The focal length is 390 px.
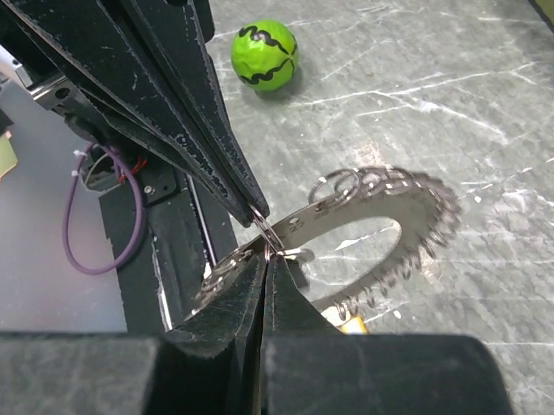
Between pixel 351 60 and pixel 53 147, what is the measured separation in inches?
17.89

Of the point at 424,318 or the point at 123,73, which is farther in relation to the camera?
the point at 424,318

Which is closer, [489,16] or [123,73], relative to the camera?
[123,73]

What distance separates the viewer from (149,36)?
110 millimetres

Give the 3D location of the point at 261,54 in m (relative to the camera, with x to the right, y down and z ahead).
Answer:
(-0.018, -0.174, 0.451)

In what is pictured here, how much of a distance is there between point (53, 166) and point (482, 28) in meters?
0.61

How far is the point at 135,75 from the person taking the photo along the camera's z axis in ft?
0.37

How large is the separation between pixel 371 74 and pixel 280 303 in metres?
0.45

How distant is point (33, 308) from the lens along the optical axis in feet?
1.66

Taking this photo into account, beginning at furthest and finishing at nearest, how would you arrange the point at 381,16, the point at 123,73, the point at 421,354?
1. the point at 381,16
2. the point at 123,73
3. the point at 421,354

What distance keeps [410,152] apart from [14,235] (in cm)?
54.7

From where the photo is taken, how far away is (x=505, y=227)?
37.9 cm

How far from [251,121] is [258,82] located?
54 mm

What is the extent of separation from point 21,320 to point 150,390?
0.59 m

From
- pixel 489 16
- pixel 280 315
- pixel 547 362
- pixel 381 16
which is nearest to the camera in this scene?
pixel 280 315

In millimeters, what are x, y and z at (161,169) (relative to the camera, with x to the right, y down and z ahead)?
(-150, -49, 514)

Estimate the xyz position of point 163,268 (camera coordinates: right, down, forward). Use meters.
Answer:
(-0.136, 0.073, 0.470)

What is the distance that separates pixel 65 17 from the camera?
0.10 metres

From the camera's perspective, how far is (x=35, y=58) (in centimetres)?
14.5

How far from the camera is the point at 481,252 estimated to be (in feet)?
1.24

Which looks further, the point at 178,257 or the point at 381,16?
the point at 381,16

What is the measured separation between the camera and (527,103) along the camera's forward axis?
0.41 meters

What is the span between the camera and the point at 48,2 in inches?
3.78
